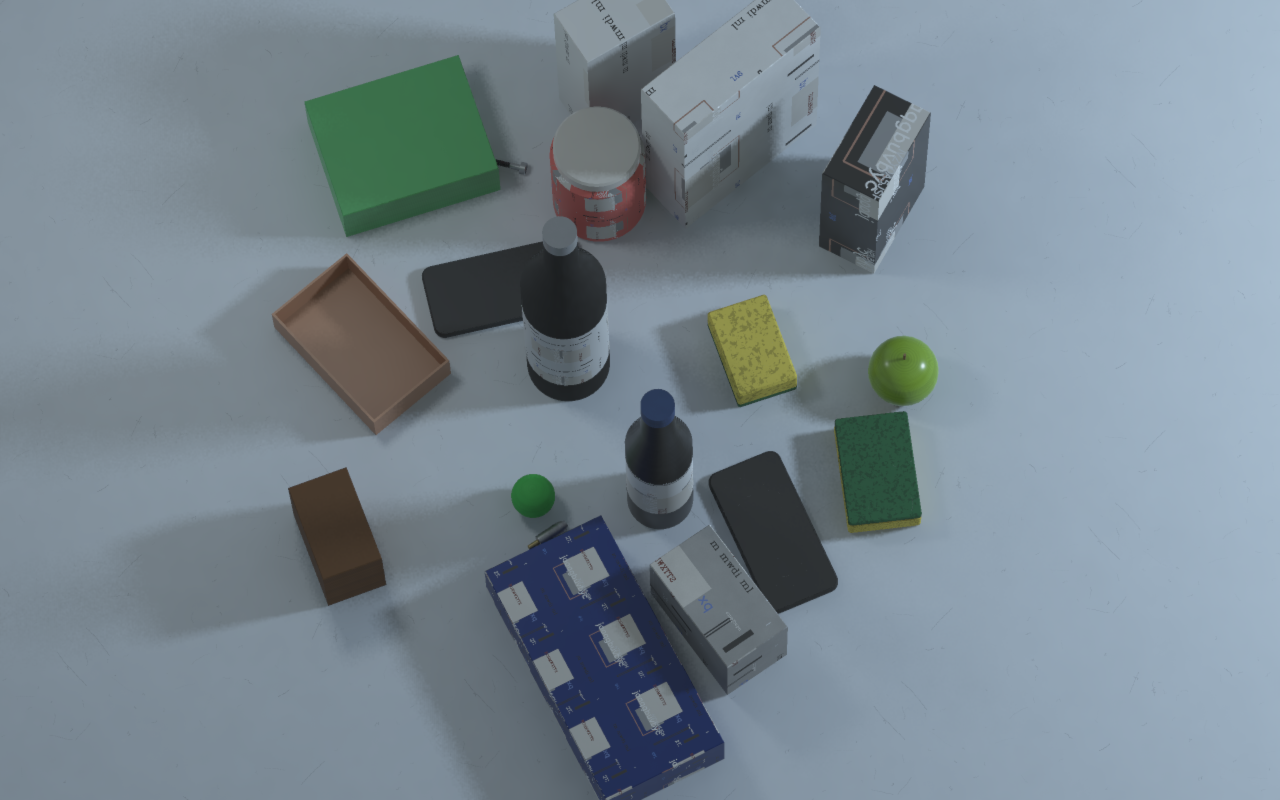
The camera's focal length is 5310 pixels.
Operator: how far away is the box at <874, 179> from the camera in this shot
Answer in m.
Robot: 4.73 m
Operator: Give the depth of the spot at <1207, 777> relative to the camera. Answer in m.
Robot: 4.70 m
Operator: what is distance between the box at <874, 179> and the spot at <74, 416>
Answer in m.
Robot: 0.76 m
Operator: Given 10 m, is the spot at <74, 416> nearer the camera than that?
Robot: Yes
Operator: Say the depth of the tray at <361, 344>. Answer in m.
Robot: 4.86 m
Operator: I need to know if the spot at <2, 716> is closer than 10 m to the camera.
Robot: Yes
